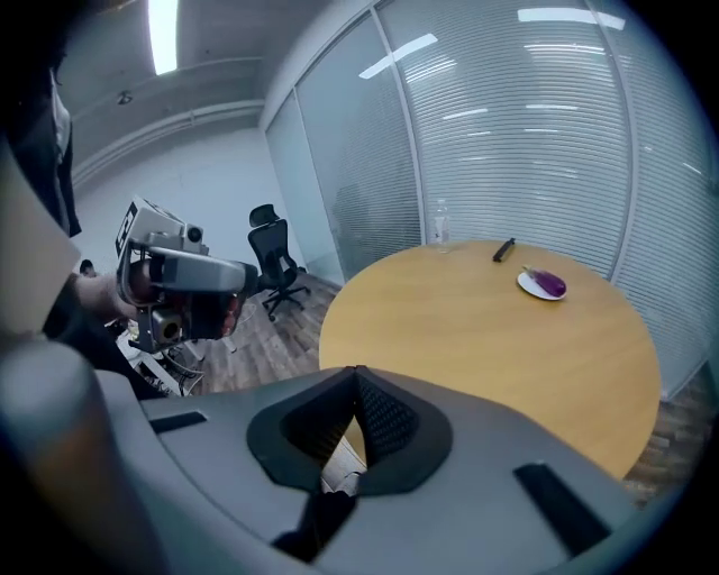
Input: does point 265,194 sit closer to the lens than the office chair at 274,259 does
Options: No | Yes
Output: No
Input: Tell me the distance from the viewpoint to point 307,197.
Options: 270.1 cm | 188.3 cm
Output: 188.3 cm
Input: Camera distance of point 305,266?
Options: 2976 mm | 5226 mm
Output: 2976 mm
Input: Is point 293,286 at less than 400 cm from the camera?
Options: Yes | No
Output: Yes
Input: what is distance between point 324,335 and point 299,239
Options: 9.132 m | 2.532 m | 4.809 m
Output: 2.532 m
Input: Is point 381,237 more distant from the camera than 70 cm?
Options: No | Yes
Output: Yes
